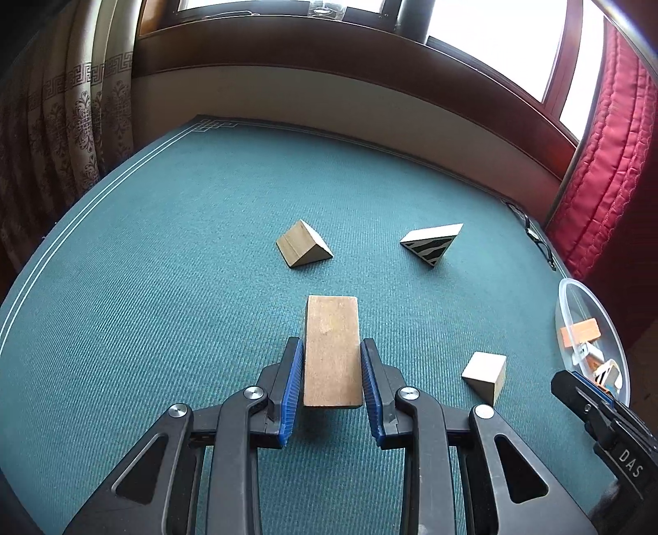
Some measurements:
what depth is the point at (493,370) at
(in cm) Roughly 14.3cm from the viewpoint.
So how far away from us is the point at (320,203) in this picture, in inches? I'd say 10.0in.
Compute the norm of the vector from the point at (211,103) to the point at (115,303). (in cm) Close to 45.9cm.
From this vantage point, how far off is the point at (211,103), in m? 0.383m from the camera.
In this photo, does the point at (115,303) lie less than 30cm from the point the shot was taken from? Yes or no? Yes
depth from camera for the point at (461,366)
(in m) About 0.160m.
